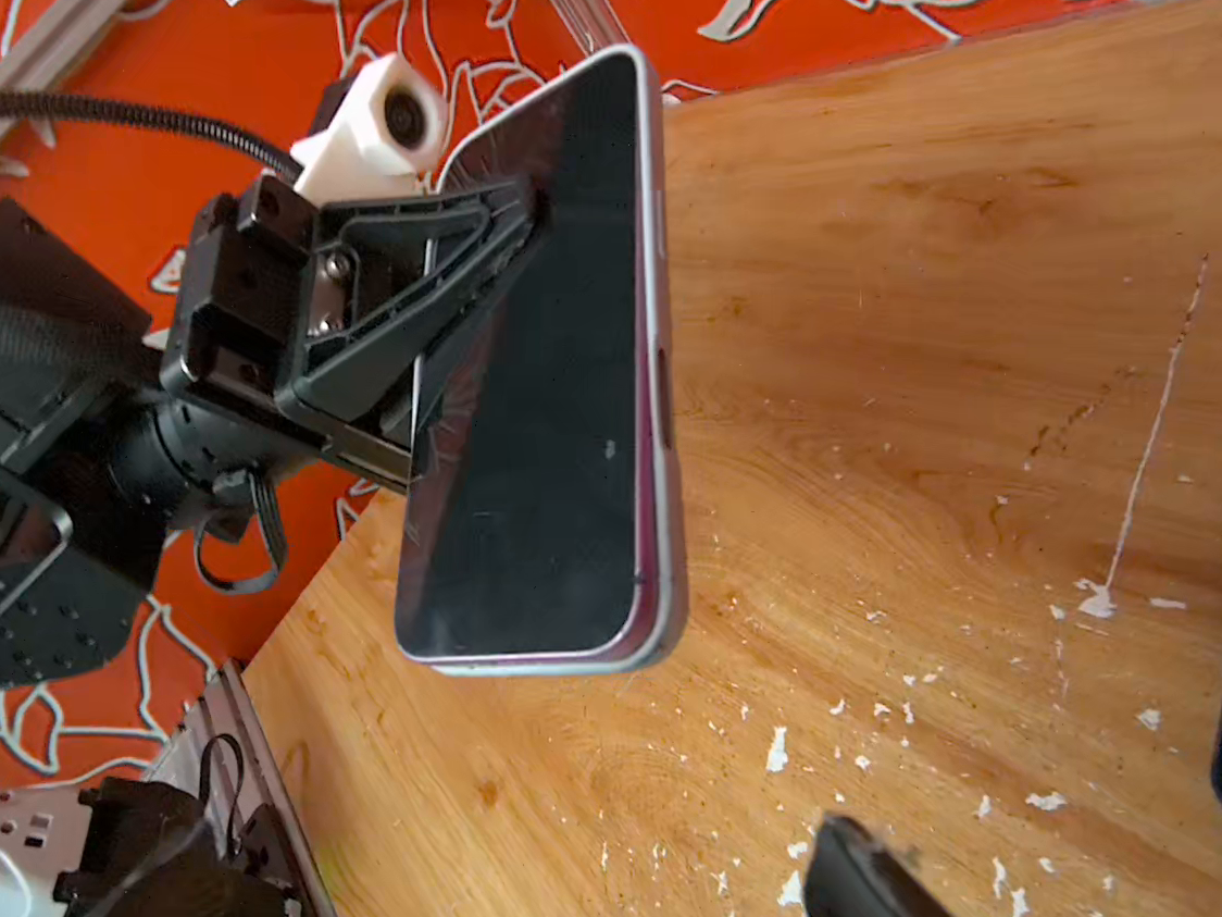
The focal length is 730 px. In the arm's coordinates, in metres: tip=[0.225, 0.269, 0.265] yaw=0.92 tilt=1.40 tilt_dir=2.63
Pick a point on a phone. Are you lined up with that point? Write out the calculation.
Phone: at (545, 557)
Going straight down, the gripper lands: below the image
Error right in the image ≈ -0.006 m
Error up in the image ≈ 0.064 m
Image right, in the arm's axes = (cos(yaw), sin(yaw)) = (cos(0.92), sin(0.92)) = (0.606, 0.796)
Image up, in the arm's axes = (-sin(yaw), cos(yaw)) = (-0.796, 0.606)
Move = error right × image right + error up × image up = -0.006 × (0.606, 0.796) + 0.064 × (-0.796, 0.606) = (-0.055, 0.034) m
Target = tip + move = (0.225, 0.269) + (-0.055, 0.034) = (0.170, 0.303) m
Length of the move = √((-0.055)² + 0.034²) = 0.065 m
Lined up (within 0.02 m)? 0.065 ≥ 0.02, so no
